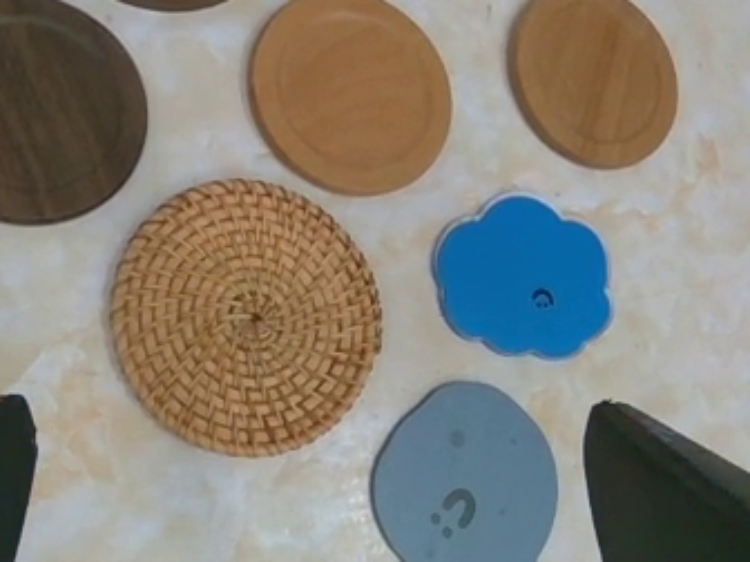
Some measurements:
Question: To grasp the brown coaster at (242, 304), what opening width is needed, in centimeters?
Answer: 10.5 cm

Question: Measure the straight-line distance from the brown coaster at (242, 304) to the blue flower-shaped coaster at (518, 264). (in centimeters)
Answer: 12.8 cm

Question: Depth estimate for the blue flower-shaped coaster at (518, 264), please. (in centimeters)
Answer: 42.0 cm

